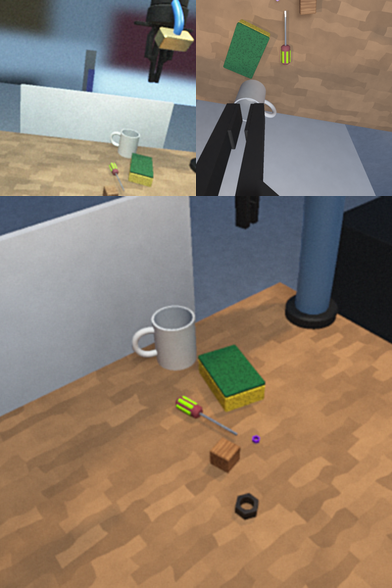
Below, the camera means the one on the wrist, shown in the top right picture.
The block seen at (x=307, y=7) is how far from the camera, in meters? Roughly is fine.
0.30 m
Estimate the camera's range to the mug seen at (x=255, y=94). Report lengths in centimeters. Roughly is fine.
36 cm
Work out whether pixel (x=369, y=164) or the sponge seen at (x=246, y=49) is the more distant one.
pixel (x=369, y=164)
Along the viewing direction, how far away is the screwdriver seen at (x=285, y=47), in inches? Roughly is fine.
14 in
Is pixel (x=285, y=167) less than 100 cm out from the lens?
yes
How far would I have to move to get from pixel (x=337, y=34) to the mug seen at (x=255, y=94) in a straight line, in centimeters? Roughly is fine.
21 cm
